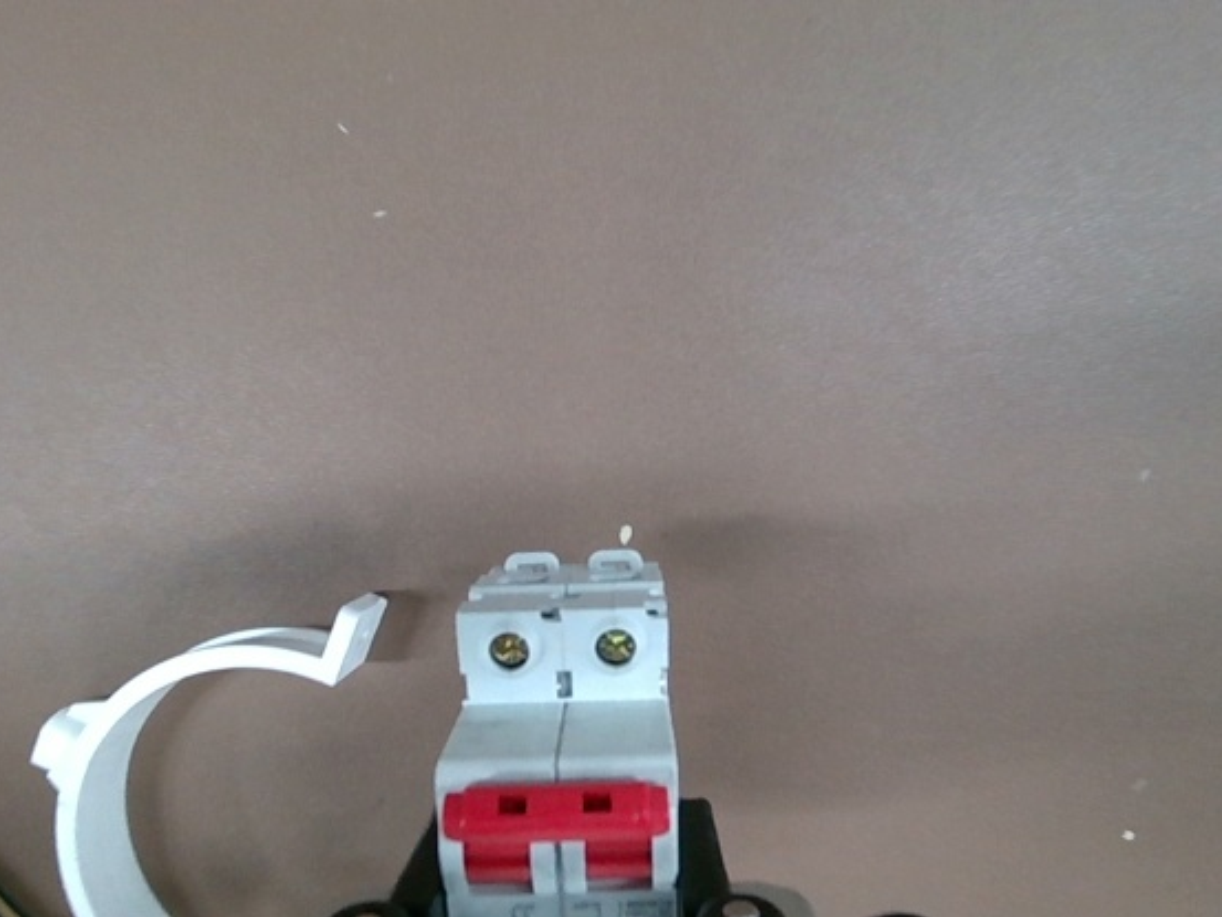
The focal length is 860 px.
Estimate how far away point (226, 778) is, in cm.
25.1
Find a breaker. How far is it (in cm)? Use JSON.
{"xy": [557, 767], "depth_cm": 12.6}
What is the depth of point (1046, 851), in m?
0.233
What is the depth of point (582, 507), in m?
0.230
